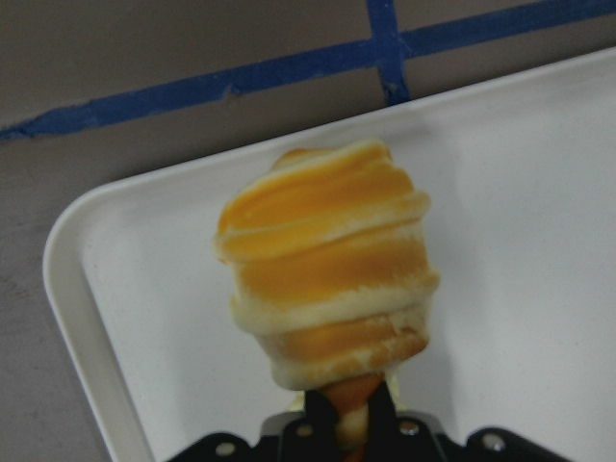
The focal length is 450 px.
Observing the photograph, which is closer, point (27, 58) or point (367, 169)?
point (367, 169)

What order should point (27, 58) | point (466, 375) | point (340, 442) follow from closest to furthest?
point (340, 442)
point (27, 58)
point (466, 375)

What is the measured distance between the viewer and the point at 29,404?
18.6 cm

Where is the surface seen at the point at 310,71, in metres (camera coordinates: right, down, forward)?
(0.000, -0.061, 0.169)

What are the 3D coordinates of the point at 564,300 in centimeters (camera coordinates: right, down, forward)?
(10.9, 2.9, 19.0)

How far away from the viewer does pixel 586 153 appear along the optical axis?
0.588ft

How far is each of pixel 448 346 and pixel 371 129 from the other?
9.7 cm

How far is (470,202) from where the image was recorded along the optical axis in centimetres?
18.0

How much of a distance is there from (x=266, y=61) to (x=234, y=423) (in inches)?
5.86

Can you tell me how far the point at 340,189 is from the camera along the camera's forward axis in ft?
0.439

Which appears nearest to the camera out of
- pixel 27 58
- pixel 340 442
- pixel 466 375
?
pixel 340 442

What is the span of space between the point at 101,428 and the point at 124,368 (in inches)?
0.93

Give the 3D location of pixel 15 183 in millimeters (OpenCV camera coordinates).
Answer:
(-112, -19, 170)

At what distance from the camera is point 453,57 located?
0.561 ft

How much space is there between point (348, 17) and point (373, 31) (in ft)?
0.035

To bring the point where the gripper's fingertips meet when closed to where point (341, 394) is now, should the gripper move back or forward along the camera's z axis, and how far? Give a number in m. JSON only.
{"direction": "back", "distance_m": 0.035}

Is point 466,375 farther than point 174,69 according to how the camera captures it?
Yes

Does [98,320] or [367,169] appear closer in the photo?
[367,169]

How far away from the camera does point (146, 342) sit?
0.598 ft

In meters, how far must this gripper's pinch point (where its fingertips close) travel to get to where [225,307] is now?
0.058

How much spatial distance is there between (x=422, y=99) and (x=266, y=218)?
3.05 inches

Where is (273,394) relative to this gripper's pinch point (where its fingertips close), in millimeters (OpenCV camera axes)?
(-27, 11, 29)

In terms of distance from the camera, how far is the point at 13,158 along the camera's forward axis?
16.8 cm

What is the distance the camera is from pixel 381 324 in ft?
0.424

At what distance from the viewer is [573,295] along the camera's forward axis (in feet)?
0.623

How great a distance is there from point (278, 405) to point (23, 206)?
0.425 feet

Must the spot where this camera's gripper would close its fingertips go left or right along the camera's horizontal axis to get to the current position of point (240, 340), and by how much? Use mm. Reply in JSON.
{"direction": "left", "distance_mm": 41}
